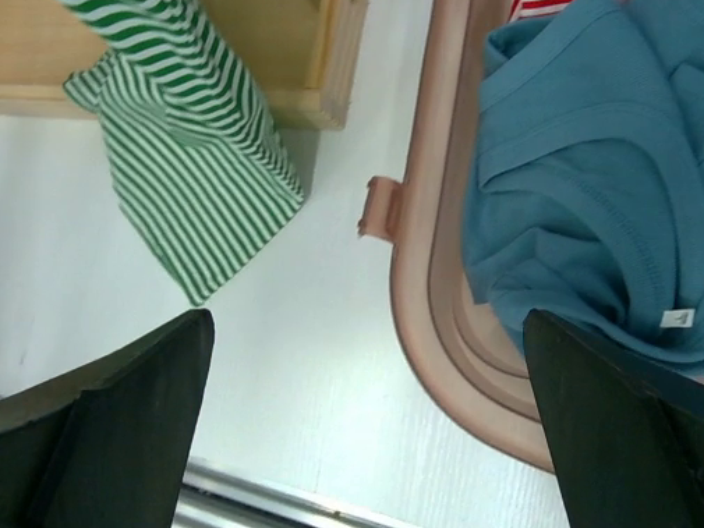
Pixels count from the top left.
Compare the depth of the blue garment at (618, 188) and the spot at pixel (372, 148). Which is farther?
The spot at pixel (372, 148) sits farther back.

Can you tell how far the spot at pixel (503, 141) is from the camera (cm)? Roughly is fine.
It's 34 cm away.

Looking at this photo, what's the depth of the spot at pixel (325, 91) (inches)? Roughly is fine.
Somewhere near 17 in.

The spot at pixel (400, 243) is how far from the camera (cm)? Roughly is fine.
Somewhere near 32 cm.

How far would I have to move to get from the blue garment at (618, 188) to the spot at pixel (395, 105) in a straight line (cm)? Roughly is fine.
Somewhere around 22 cm.

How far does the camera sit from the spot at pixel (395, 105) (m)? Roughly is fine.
Around 0.45 m.

